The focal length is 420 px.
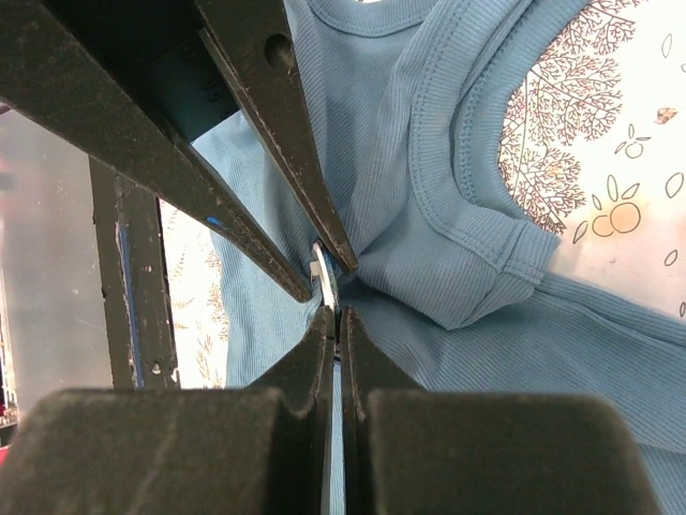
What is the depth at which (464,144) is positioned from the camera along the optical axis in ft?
0.593

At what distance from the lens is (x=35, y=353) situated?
0.594 meters

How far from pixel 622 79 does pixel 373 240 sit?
112mm

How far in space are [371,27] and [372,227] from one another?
100mm

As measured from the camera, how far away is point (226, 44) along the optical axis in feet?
0.326

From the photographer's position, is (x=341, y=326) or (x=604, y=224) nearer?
(x=341, y=326)

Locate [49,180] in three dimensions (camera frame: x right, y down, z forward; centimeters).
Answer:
(-36.3, -10.1, 51.5)

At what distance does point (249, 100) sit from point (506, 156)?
118 millimetres

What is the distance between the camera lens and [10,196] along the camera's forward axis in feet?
2.048

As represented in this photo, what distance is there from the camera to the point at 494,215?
164mm

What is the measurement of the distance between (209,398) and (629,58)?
0.607 feet

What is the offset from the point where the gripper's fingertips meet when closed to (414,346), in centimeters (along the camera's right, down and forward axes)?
(3.0, 1.5, 2.1)

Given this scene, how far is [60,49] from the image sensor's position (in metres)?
0.082

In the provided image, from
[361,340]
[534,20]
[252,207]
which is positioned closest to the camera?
[361,340]

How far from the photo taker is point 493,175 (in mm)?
179

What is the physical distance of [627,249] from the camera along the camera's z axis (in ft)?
0.510

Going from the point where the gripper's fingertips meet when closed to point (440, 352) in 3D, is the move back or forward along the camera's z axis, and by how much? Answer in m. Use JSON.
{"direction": "forward", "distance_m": 0.023}

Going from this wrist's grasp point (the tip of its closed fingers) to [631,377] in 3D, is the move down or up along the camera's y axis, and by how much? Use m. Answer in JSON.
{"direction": "down", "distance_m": 0.021}

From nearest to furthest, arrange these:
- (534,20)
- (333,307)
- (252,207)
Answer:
(333,307), (534,20), (252,207)

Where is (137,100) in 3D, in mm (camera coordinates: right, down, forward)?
(-48, -38, 98)

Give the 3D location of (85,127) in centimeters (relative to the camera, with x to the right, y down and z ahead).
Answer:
(-5.9, -3.1, 9.4)

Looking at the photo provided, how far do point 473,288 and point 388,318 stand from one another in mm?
38

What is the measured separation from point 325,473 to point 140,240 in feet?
1.209

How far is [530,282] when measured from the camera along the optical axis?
153 mm

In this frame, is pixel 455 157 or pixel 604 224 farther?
pixel 455 157

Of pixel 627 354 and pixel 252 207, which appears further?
pixel 252 207

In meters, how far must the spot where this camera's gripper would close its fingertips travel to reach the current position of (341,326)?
0.024
